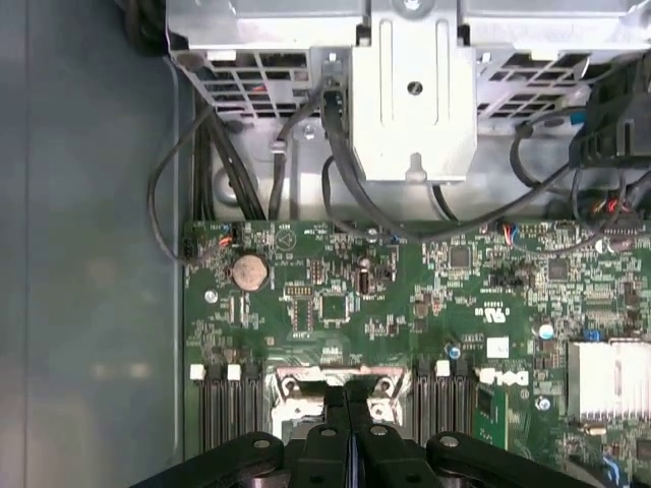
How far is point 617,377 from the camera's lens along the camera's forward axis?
0.743 ft

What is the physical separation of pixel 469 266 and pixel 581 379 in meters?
0.087

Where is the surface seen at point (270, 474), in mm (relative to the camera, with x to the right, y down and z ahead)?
(-13, 57, 102)

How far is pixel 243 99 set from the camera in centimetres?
21.4

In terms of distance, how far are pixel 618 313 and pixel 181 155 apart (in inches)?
10.77

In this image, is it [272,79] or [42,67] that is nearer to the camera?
[42,67]

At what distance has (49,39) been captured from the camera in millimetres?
120

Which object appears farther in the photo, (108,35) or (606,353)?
(606,353)

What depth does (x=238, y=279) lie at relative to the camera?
23.2 centimetres

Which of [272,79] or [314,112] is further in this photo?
[314,112]

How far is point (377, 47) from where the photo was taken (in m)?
0.156

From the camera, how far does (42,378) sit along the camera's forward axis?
0.120m

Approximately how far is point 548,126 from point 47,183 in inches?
10.47

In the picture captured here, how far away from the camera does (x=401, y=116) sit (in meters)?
0.155

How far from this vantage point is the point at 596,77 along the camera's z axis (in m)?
0.184

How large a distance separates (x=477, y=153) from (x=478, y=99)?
46 mm

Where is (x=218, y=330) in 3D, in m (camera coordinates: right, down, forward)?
(-0.062, 0.048, 0.237)

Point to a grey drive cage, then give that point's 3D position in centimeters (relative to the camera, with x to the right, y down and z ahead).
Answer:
[411, 90], at (3.4, -6.1, 15.6)
